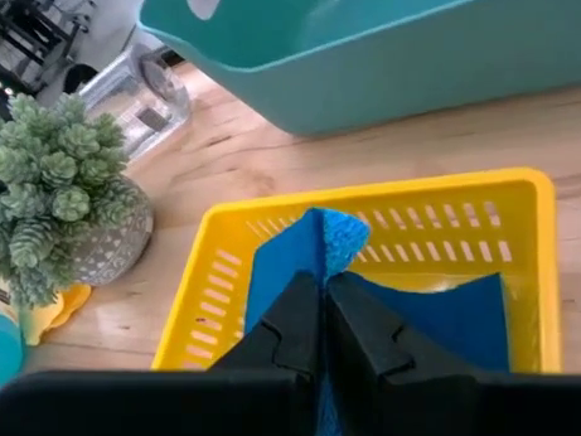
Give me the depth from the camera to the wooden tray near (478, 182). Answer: I don't see the wooden tray anywhere in the frame.
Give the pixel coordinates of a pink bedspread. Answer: This photo doesn't show any pink bedspread.
